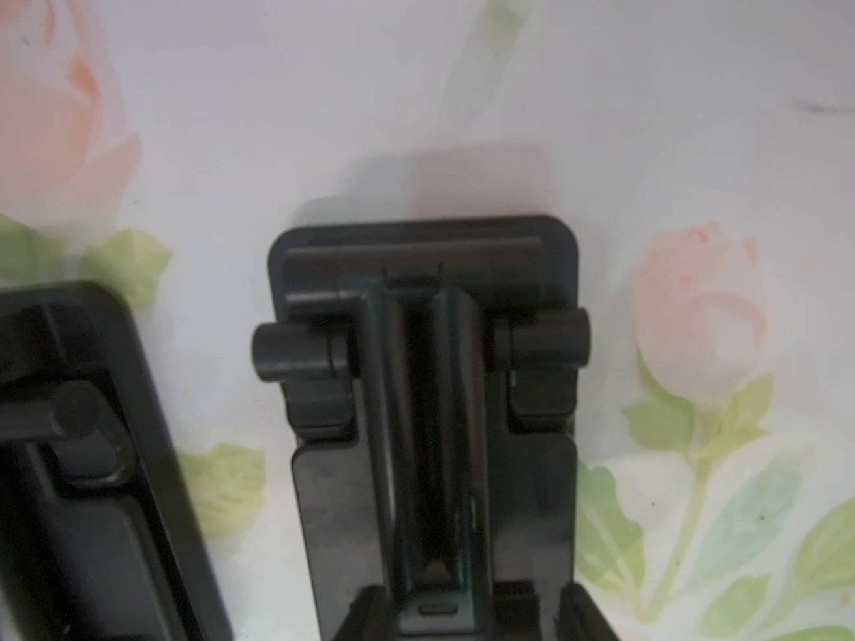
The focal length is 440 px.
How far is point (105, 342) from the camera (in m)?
0.105
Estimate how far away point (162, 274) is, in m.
0.109
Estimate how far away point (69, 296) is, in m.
0.102
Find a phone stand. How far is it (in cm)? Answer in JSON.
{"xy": [433, 415], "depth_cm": 9.8}
